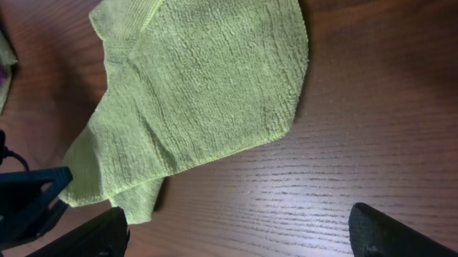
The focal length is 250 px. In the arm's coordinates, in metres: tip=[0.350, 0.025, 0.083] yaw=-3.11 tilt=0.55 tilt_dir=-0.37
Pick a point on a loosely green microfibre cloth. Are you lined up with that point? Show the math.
Loosely green microfibre cloth: pixel (207, 53)
Going straight down, the gripper lands at: (299, 158)
Gap right in the picture ≈ -0.074 m
Gap up in the picture ≈ 0.072 m
Picture right, in the arm's axes = (cos(yaw), sin(yaw)) = (cos(-3.11), sin(-3.11)) = (-1.000, -0.032)
Picture up, in the arm's axes = (-sin(yaw), cos(yaw)) = (0.032, -1.000)
Move = gap right × picture right + gap up × picture up = -0.074 × (-1.000, -0.032) + 0.072 × (0.032, -1.000) = (0.076, -0.070) m
New position = tip + move = (0.350, 0.025) + (0.076, -0.070) = (0.426, -0.045) m
Distance to move = √(0.076² + (-0.070)²) = 0.103 m
Lined up (within 0.02 m)? 0.103 ≥ 0.02, so no
